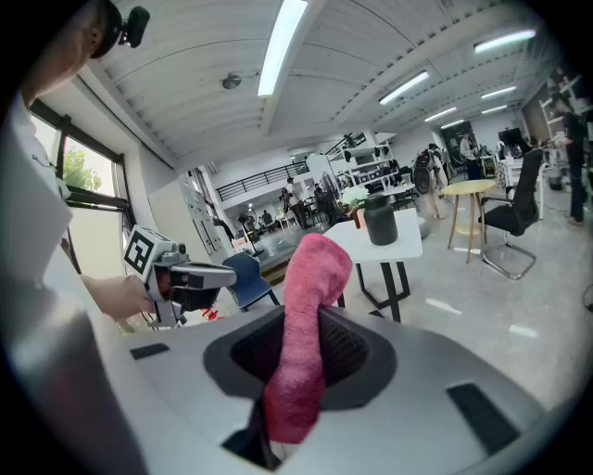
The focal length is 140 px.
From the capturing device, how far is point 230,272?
0.659 ft

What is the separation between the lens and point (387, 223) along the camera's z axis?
1.773ft

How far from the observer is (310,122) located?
2.936 meters

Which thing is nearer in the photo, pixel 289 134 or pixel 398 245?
pixel 398 245

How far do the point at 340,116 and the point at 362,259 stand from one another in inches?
153.46

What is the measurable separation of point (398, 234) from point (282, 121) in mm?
3204

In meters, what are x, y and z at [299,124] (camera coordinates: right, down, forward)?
(-0.049, -2.651, 2.836)

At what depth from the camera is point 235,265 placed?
1.624m

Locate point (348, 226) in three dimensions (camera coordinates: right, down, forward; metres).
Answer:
(0.388, -0.072, 1.117)

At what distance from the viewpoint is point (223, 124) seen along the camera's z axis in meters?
1.876

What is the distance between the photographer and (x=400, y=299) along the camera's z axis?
3.372ft

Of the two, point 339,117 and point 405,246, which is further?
point 339,117

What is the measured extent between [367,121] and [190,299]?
5.642 metres

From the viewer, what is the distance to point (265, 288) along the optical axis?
1399 millimetres

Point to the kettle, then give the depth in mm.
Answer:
(378, 221), 552 mm

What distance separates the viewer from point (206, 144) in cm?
213.3

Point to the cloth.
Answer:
(304, 324)

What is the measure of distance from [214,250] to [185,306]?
172.5 cm

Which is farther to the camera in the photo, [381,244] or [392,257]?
[381,244]
